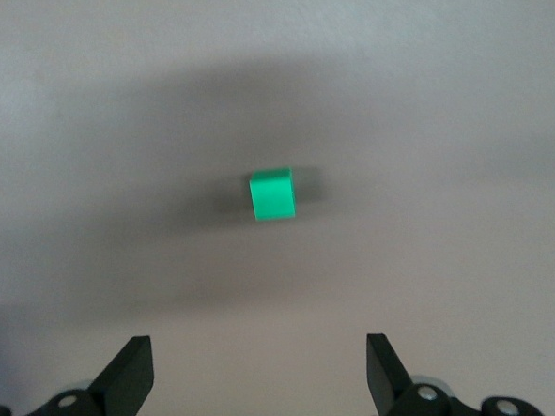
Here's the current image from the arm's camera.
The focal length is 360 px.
camera to the spot at (553,262) distance pls
Along the camera's viewing axis, the spot at (553,262) is 36.8 centimetres out.
distance from the spot at (295,113) to the spot at (19,19)?
Taking depth into account, the spot at (295,113) and the spot at (19,19) are 24.4 centimetres apart.
How far are the spot at (372,212) and the spot at (384,189) from each other?
Going straight from the spot at (372,212) to the spot at (384,189) covers 2.7 centimetres.
Could you estimate how far the spot at (372,212) is from the camera?
The spot at (372,212) is at a depth of 35.8 centimetres.
How far back from the lens is the spot at (488,172)?
Along the camera's viewing axis, the spot at (488,172) is 33.4 centimetres out.
